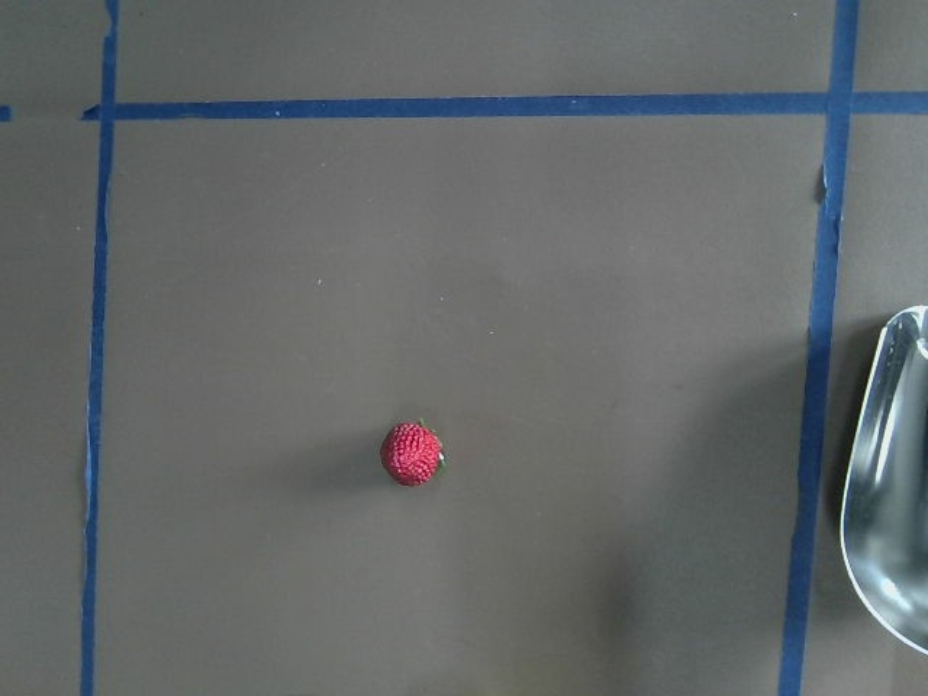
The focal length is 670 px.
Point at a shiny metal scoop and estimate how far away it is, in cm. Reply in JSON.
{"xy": [891, 479], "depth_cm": 29.0}
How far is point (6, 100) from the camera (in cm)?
41.7
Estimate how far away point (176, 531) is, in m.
0.400
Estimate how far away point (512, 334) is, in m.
0.349
